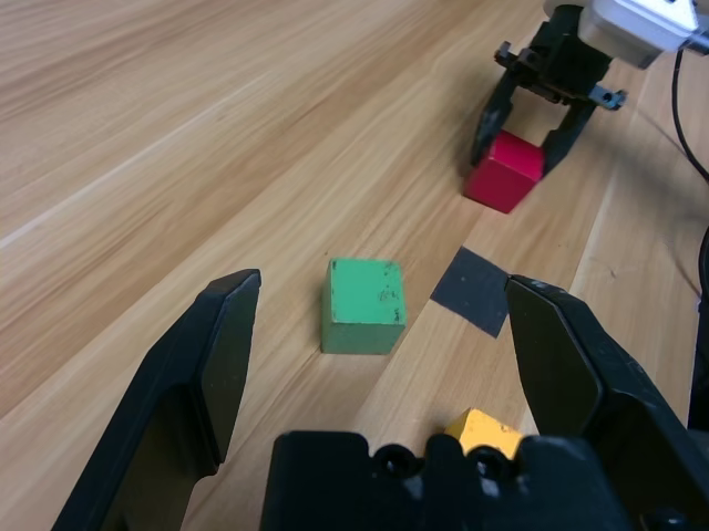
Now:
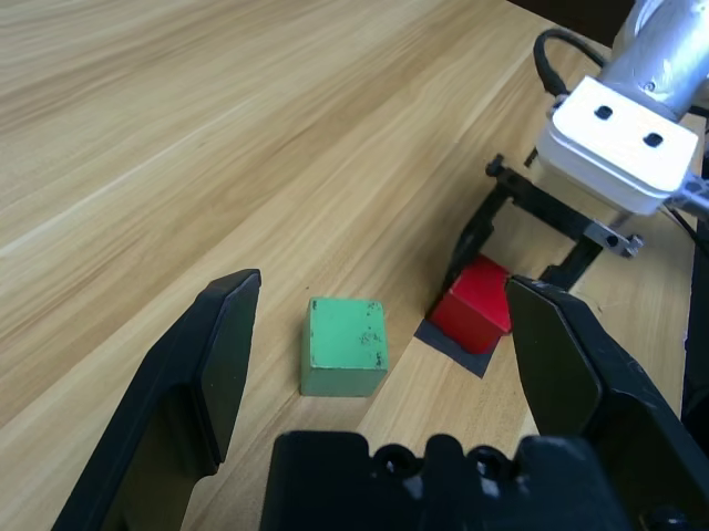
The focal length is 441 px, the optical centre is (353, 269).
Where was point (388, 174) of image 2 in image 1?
[402, 145]
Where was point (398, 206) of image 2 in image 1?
[412, 175]
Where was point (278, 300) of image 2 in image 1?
[298, 265]
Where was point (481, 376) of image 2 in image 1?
[495, 337]
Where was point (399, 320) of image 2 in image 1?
[416, 281]
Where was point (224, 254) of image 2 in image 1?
[245, 222]
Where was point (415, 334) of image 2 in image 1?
[431, 297]
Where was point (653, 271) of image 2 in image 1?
[667, 237]
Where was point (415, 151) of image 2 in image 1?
[429, 122]
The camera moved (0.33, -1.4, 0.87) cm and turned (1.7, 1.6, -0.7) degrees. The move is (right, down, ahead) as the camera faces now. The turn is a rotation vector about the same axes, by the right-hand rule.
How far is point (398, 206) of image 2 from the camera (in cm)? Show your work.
Same point in image 1: (412, 175)
Lens distortion: small
Without the rotation = (412, 175) rotated by (-1.7, -1.6, 0.7) degrees = (400, 190)
Disparity in y = 190 - 206 = -16 px
Pixels from centre = 190 - 269 = -79 px
Depth = (focal length * move down - pixels from centre * move ahead) / disparity = (441 * (-1.4) - (-79) * 0.87) / (-16) = (-617.4 - (-68.73)) / (-16) = -548.67 / (-16) = 34.3 cm
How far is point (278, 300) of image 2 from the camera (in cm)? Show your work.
Same point in image 1: (298, 265)
Lens distortion: small
Without the rotation = (298, 265) rotated by (-1.7, -1.6, 0.7) degrees = (285, 277)
Disparity in y = 277 - 300 = -23 px
Pixels from centre = 277 - 269 = 8 px
Depth = (focal length * move down - pixels from centre * move ahead) / disparity = (441 * (-1.4) - 8 * 0.87) / (-23) = (-617.4 - 6.96) / (-23) = -624.36 / (-23) = 27.1 cm
